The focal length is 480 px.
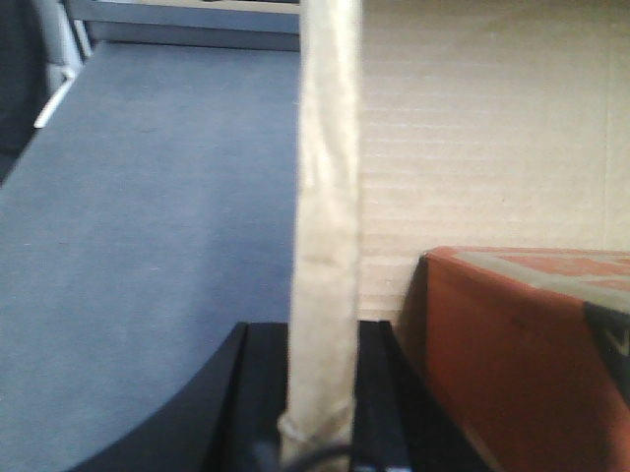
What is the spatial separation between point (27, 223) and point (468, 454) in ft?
2.132

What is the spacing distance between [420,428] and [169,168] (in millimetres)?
660

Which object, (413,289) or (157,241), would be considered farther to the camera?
(157,241)

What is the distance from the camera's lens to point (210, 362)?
9.1 cm

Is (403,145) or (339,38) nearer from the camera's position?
(339,38)

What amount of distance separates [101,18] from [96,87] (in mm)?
151

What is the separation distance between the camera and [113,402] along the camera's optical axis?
1.464ft

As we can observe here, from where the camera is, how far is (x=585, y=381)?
0.365 feet

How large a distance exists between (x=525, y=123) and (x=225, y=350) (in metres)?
0.216

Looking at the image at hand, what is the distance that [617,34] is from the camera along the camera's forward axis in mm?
263

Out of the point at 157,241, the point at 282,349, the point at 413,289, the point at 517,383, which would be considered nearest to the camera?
the point at 282,349

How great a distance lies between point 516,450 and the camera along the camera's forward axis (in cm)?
14.9

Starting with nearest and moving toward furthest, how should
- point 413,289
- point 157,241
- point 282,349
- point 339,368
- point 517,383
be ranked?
point 339,368 < point 282,349 < point 517,383 < point 413,289 < point 157,241

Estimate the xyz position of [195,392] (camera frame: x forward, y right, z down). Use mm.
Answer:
(80, -18, 29)

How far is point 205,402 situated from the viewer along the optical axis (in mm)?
77

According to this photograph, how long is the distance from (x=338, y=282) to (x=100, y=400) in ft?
1.471

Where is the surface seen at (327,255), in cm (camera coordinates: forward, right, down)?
(7.4, 0.4, 0.6)

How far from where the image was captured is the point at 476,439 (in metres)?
0.177

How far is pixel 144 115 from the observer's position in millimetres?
770

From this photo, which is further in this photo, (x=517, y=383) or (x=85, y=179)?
(x=85, y=179)

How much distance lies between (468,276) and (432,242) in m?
0.085

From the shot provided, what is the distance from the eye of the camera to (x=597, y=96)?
26.2 cm

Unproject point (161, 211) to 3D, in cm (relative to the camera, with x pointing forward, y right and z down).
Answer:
(63.2, -18.4, -0.3)
